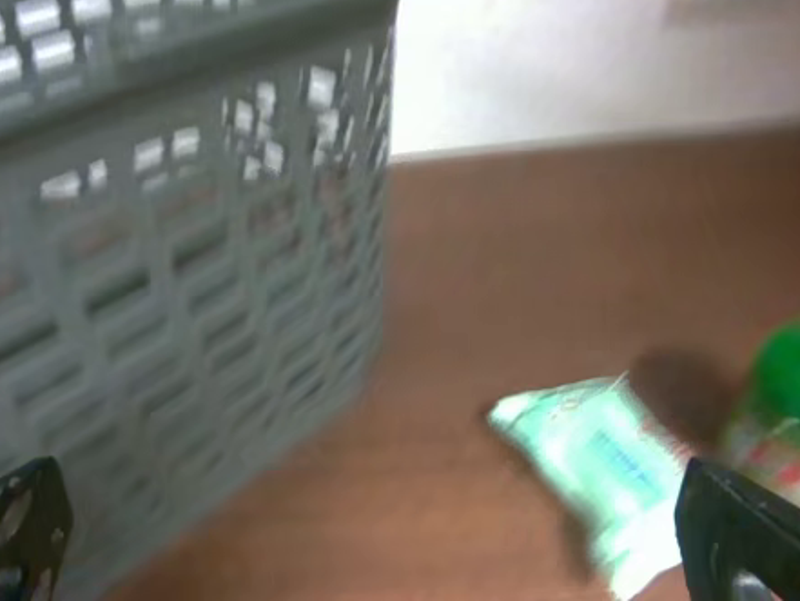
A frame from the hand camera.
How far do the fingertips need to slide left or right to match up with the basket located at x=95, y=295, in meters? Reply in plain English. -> The left/right displacement of the basket located at x=95, y=295 relative to the tool tip is 0.104 meters to the left.
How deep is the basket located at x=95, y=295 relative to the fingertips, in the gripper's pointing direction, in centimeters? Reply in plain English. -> To be level with the basket located at x=95, y=295, the gripper must still advance 12.0 centimeters.
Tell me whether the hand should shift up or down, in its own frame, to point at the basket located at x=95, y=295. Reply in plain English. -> In gripper coordinates, the vertical direction toward the basket located at x=95, y=295 is down.
